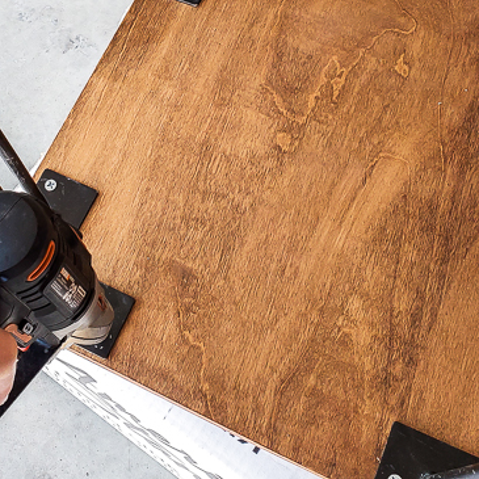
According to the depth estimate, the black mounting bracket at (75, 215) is 73 centimeters from the camera.
